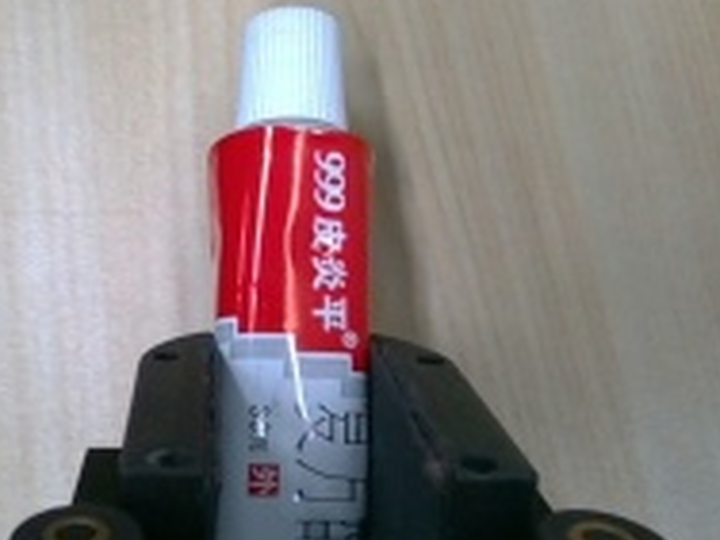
depth at the red-and-white ointment tube - 8.7cm
